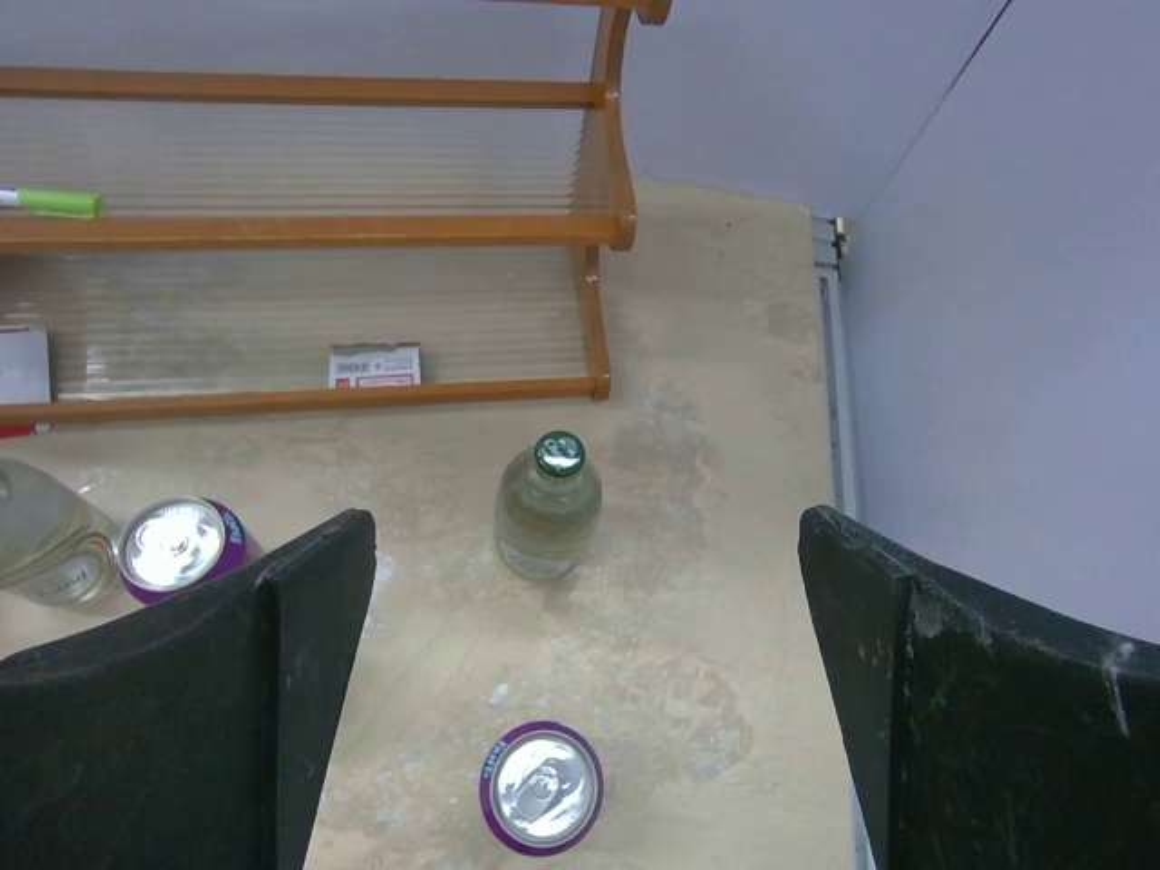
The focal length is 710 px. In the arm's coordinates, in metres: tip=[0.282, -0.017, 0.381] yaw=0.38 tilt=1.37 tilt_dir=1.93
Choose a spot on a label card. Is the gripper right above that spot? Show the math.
Label card: at (376, 368)
Spot straight below the gripper: (522, 716)
Gap right in the picture ≈ -0.125 m
Gap up in the picture ≈ 0.249 m
Picture right, in the arm's axes = (cos(yaw), sin(yaw)) = (cos(0.38), sin(0.38)) = (0.929, 0.371)
Picture up, in the arm's axes = (-sin(yaw), cos(yaw)) = (-0.371, 0.929)
Move = gap right * picture right + gap up * picture up = -0.125 * (0.929, 0.371) + 0.249 * (-0.371, 0.929) = (-0.209, 0.185) m
Goal = tip + move = (0.282, -0.017) + (-0.209, 0.185) = (0.073, 0.168) m
Length of the move = sqrt((-0.209)^2 + 0.185^2) = 0.279 m
Lined up (within 0.02 m)? 0.279 >= 0.02, so no
